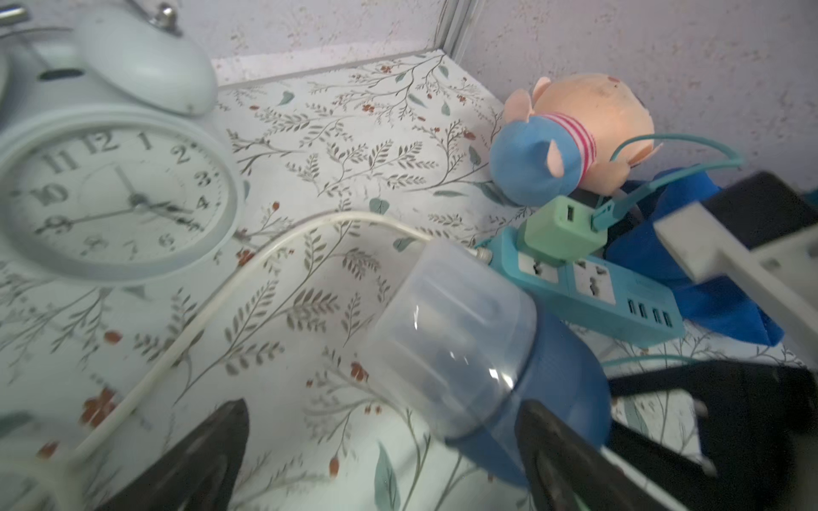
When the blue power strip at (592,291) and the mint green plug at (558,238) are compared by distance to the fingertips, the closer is the mint green plug.
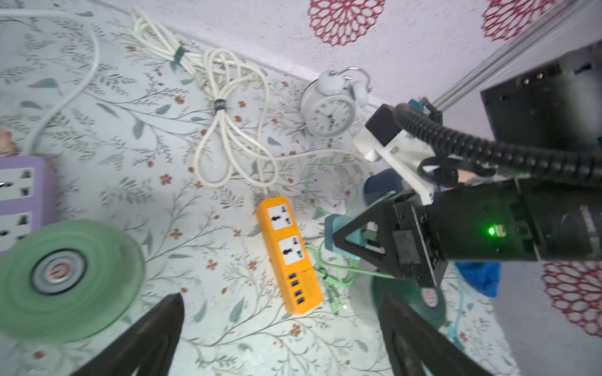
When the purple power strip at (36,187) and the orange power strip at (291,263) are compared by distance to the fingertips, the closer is the orange power strip.
